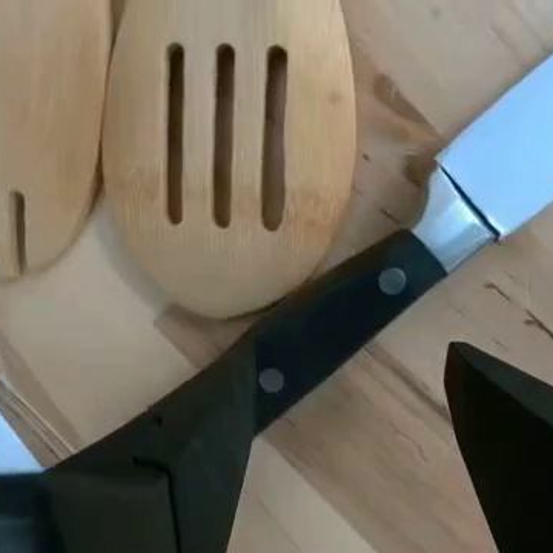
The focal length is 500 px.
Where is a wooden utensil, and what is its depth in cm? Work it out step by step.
Location: (231, 128)
Edge pixels: (103, 158), (352, 158)
Span in pixels = 352 - 103 = 249 px
Physical span ≈ 6.6 cm
Depth = focal length · physical span / span in pixels = 500 · 6.6 / 249 = 13.3 cm
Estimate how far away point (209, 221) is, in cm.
13.2
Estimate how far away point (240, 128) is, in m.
0.13
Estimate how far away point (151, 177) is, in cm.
13.2
